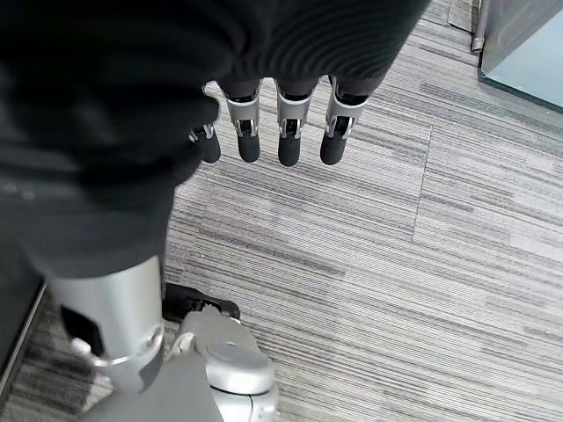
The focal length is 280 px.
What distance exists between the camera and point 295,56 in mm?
79

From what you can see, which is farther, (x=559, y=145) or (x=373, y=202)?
(x=559, y=145)

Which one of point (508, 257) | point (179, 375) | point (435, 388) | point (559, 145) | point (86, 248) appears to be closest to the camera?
point (86, 248)

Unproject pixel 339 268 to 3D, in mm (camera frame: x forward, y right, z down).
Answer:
(579, 149, 95)

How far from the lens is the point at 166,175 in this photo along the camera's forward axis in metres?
0.063

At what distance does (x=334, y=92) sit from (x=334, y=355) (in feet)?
1.773

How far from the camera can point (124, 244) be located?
62 mm

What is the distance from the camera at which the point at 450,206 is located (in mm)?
618

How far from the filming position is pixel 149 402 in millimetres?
185

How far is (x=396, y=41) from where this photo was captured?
7.9 cm

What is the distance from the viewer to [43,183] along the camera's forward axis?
4.9 cm

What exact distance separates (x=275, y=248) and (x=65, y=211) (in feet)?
1.755

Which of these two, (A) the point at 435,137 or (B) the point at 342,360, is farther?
(A) the point at 435,137

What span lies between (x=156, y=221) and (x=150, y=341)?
4.1cm

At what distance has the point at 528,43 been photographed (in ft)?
1.831

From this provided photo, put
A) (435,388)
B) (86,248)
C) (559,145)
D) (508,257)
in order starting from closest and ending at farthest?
1. (86,248)
2. (435,388)
3. (508,257)
4. (559,145)

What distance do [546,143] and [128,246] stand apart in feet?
3.102

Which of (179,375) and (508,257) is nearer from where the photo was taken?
(179,375)

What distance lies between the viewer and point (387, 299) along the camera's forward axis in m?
0.570

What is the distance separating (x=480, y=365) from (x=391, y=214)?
344mm

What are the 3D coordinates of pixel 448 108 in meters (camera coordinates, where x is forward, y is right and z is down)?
(0.667, 0.432, -0.275)

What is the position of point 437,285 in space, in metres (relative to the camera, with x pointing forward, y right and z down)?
(0.581, 0.355, 0.130)

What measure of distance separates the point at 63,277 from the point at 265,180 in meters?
0.564
